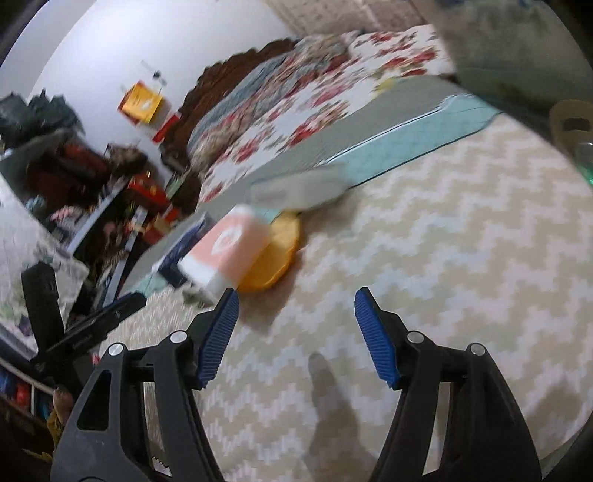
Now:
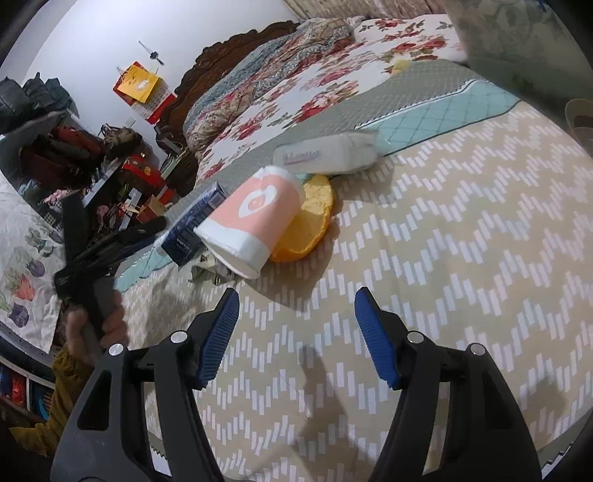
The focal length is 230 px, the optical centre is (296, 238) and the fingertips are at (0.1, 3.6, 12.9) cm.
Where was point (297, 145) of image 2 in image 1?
[268, 183]
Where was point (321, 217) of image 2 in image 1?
[286, 251]
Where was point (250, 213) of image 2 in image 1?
[220, 250]
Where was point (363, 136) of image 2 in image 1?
[325, 172]
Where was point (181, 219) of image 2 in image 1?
[173, 248]
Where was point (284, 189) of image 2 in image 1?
[249, 229]
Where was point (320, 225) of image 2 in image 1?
[284, 260]
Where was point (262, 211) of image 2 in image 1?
[229, 249]
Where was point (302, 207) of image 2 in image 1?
[270, 241]
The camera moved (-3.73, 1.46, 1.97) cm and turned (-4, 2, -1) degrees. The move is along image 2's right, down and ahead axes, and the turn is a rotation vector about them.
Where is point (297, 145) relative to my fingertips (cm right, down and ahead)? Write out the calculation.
Same point in image 1: (268, 183)
Lens distortion: small
Without the rotation = (268, 183) rotated by (4, -2, 1) degrees = (260, 165)
Parallax in x = 260 - 297 = -37 px
Pixels from centre = 260 - 296 = -36 px
Depth = (focal length * move right - pixels from centre * move ahead) / parallax = (230 * (-3.73) - (-36) * 1.97) / (-37) = (-857.9 - (-70.92)) / (-37) = -786.98 / (-37) = 21.3 cm
Right of the camera ~ 0.1 cm
Down from the camera ~ -9.2 cm
Offset = (right, down, depth) - fingertips = (0.1, -9.2, 21.3) - (0.1, 3.6, 12.9) = (0.0, -12.8, 8.4) cm
If I closed now, would that point be between the fingertips? no
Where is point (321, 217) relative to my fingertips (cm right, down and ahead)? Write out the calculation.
Same point in image 1: (286, 251)
Lens distortion: small
Without the rotation = (286, 251) rotated by (4, -2, 1) degrees = (278, 235)
Parallax in x = 278 - 321 = -43 px
Pixels from centre = 278 - 296 = -18 px
Depth = (focal length * move right - pixels from centre * move ahead) / parallax = (230 * (-3.73) - (-18) * 1.97) / (-43) = (-857.9 - (-35.46)) / (-43) = -822.44 / (-43) = 19.1 cm
Right of the camera = (x - centre x) * depth / focal length = (321 - 296) * 19.1 / 230 = 2.1 cm
Down from the camera = (y - centre y) * depth / focal length = (217 - 238) * 19.1 / 230 = -1.7 cm
Offset = (right, down, depth) - fingertips = (2.1, -1.7, 19.1) - (0.1, 3.6, 12.9) = (2.0, -5.3, 6.2) cm
If I closed now, would that point be between the fingertips? no
